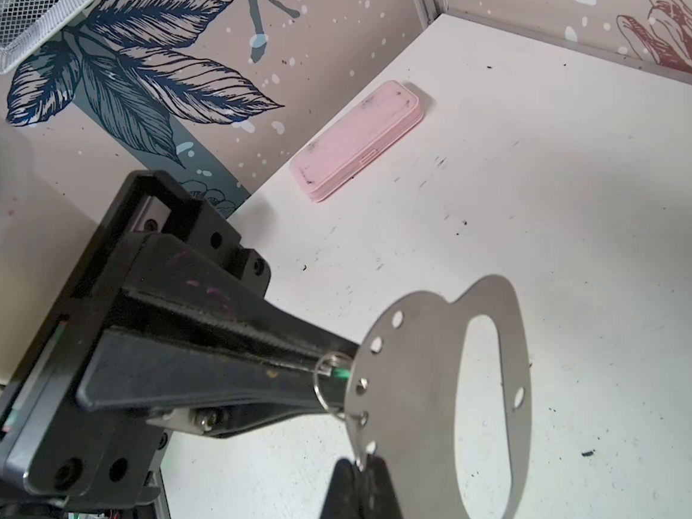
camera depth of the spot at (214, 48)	59.6 cm
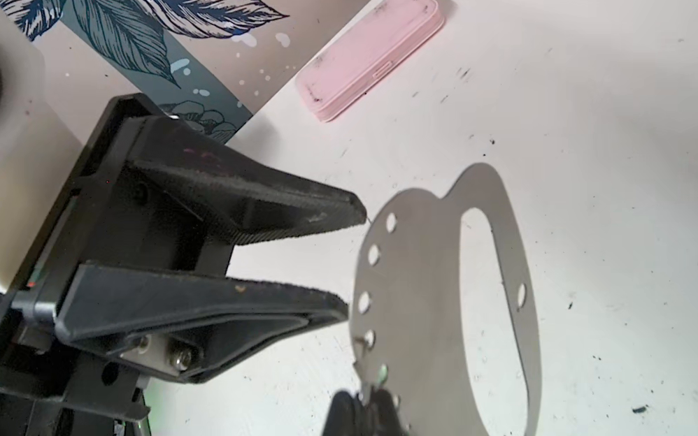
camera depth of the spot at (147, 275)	14.7 cm
